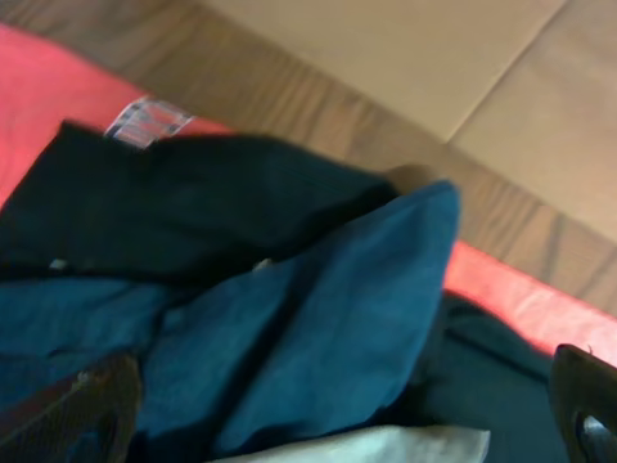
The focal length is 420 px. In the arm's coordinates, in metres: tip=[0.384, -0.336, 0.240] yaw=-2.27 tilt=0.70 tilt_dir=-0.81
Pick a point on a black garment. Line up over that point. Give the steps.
Black garment: at (178, 211)
Spot straight below the gripper: (313, 359)
Gap right in the picture ≈ -0.110 m
Gap up in the picture ≈ 0.110 m
Picture right, in the arm's axes = (cos(yaw), sin(yaw)) = (cos(-2.27), sin(-2.27)) = (-0.644, -0.765)
Picture up, in the arm's axes = (-sin(yaw), cos(yaw)) = (0.765, -0.644)
Move = gap right · picture right + gap up · picture up = -0.110 · (-0.644, -0.765) + 0.110 · (0.765, -0.644) = (0.155, 0.013) m
New position = tip + move = (0.384, -0.336) + (0.155, 0.013) = (0.539, -0.323) m
Distance to move = √(0.155² + 0.013²) = 0.156 m
Already lined up (within 0.02 m)? 0.156 ≥ 0.02, so no
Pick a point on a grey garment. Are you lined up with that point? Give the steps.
Grey garment: at (383, 444)
Spot straight below the gripper: (313, 359)
Gap right in the picture ≈ 0.047 m
Gap up in the picture ≈ -0.052 m
Picture right, in the arm's axes = (cos(yaw), sin(yaw)) = (cos(-2.27), sin(-2.27)) = (-0.644, -0.765)
Picture up, in the arm's axes = (-sin(yaw), cos(yaw)) = (0.765, -0.644)
Move = gap right · picture right + gap up · picture up = 0.047 · (-0.644, -0.765) + (-0.052) · (0.765, -0.644) = (-0.070, -0.002) m
New position = tip + move = (0.384, -0.336) + (-0.070, -0.002) = (0.314, -0.338) m
Distance to move = √((-0.070)² + (-0.002)²) = 0.070 m
Lined up (within 0.02 m)? 0.070 ≥ 0.02, so no
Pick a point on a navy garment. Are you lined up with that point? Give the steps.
Navy garment: at (277, 353)
Spot straight below the gripper: (313, 359)
Gap right in the picture ≈ -0.023 m
Gap up in the picture ≈ 0.004 m
Picture right, in the arm's axes = (cos(yaw), sin(yaw)) = (cos(-2.27), sin(-2.27)) = (-0.644, -0.765)
Picture up, in the arm's axes = (-sin(yaw), cos(yaw)) = (0.765, -0.644)
Move = gap right · picture right + gap up · picture up = -0.023 · (-0.644, -0.765) + 0.004 · (0.765, -0.644) = (0.018, 0.015) m
New position = tip + move = (0.384, -0.336) + (0.018, 0.015) = (0.402, -0.321) m
Distance to move = √(0.018² + 0.015²) = 0.023 m
Lined up (within 0.02 m)? 0.023 ≥ 0.02, so no
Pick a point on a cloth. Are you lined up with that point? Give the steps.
Cloth: at (17, 84)
Spot straight below the gripper: (313, 359)
Gap right in the picture ≈ -0.250 m
Gap up in the picture ≈ 0.213 m
Picture right, in the arm's axes = (cos(yaw), sin(yaw)) = (cos(-2.27), sin(-2.27)) = (-0.644, -0.765)
Picture up, in the arm's axes = (-sin(yaw), cos(yaw)) = (0.765, -0.644)
Move = gap right · picture right + gap up · picture up = -0.250 · (-0.644, -0.765) + 0.213 · (0.765, -0.644) = (0.324, 0.054) m
New position = tip + move = (0.384, -0.336) + (0.324, 0.054) = (0.708, -0.282) m
Distance to move = √(0.324² + 0.054²) = 0.328 m
Lined up (within 0.02 m)? 0.328 ≥ 0.02, so no
